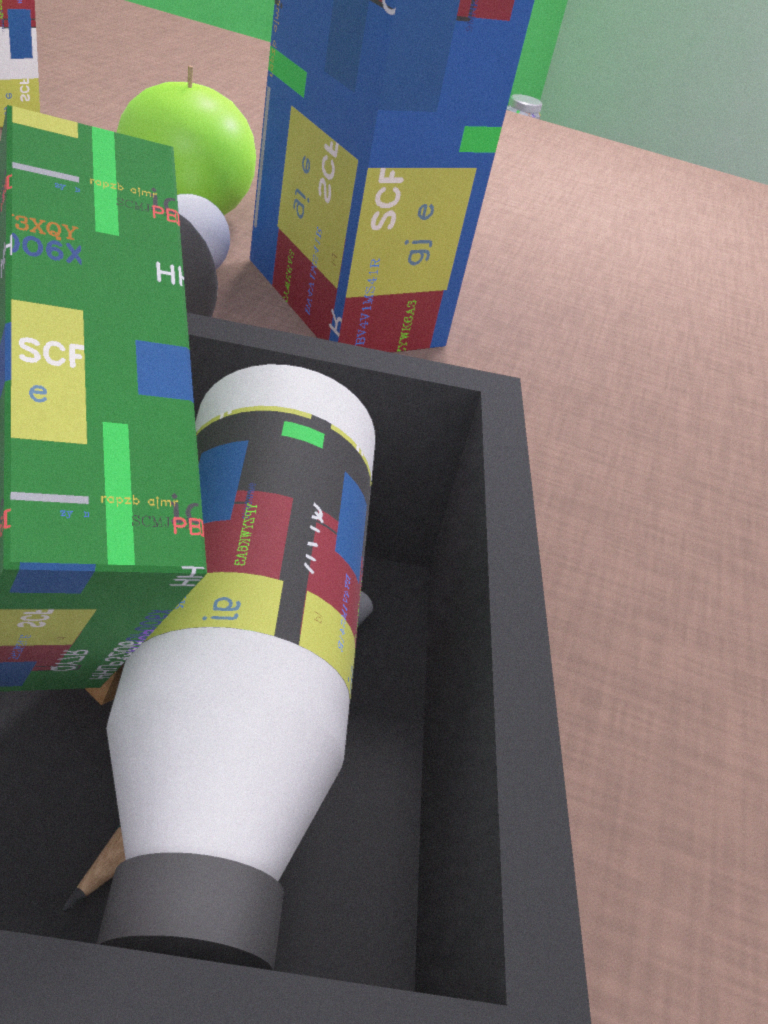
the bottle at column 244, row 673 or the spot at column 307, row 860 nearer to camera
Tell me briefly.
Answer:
The bottle at column 244, row 673, I think.
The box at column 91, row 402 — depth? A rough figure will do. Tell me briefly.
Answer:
Depth: 0.14 meters.
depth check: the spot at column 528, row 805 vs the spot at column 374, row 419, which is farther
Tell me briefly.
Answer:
It would be the spot at column 374, row 419.
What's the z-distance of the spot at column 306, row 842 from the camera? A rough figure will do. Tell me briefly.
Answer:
0.23 meters, roughly.
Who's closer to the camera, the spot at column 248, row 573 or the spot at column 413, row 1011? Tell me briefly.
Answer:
The spot at column 413, row 1011 sits closer.
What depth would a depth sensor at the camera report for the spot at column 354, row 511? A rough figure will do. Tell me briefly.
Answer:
It's 0.21 meters away.
